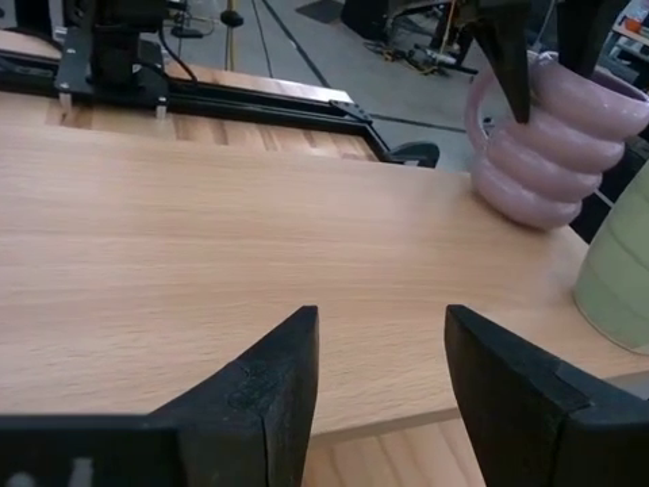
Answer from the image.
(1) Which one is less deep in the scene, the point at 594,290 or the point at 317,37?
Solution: The point at 594,290.
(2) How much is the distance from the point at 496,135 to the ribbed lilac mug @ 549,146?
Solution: Approx. 3.8 centimeters.
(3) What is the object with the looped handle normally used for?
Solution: Drinking hot beverages
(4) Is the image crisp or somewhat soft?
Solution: Somewhat soft
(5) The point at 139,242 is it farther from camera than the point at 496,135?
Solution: No.
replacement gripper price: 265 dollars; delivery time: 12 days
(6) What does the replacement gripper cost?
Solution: The replacement gripper costs 265 dollars.
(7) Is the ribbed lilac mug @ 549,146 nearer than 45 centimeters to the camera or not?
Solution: Yes.
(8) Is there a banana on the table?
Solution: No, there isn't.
